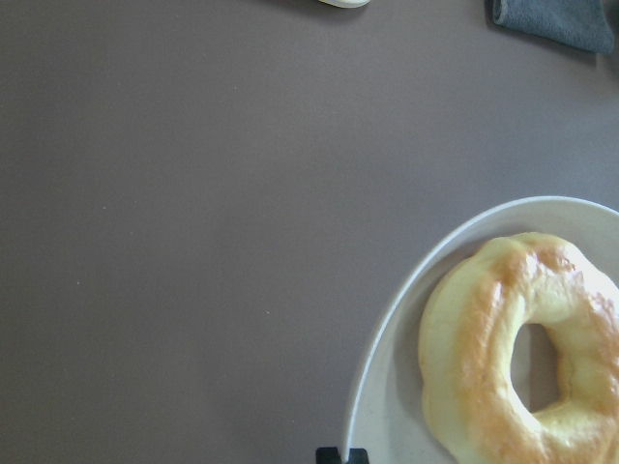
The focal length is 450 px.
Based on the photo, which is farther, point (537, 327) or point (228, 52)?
point (228, 52)

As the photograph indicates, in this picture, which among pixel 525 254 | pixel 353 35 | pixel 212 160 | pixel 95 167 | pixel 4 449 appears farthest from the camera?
pixel 353 35

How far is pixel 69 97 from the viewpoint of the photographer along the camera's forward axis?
0.845 ft

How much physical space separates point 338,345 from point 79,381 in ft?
0.47

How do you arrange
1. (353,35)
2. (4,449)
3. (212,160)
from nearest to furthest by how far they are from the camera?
(4,449), (212,160), (353,35)

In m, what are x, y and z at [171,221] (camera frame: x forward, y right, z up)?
(0.262, -0.080, 0.007)

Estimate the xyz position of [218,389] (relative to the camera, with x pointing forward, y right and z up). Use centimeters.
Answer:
(25.2, -5.1, -8.6)

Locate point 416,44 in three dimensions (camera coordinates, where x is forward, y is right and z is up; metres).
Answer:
(0.344, 0.081, 0.145)

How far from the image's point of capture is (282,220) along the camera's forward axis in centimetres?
28.3

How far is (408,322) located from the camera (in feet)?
0.63

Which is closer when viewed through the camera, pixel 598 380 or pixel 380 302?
pixel 598 380

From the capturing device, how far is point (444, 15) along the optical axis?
36.0cm

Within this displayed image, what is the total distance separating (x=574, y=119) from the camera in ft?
1.25

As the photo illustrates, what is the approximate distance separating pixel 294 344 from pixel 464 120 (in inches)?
8.39

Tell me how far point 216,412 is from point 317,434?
61mm

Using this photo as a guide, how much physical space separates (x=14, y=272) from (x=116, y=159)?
0.263 feet

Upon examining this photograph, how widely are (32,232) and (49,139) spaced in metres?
0.05

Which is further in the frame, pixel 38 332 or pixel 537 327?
pixel 38 332

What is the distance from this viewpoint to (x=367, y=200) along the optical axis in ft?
1.00

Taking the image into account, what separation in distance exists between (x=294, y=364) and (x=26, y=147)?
193mm

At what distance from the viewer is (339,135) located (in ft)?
1.01

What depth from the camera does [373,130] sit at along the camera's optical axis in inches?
12.49

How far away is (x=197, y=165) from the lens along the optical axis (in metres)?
0.27
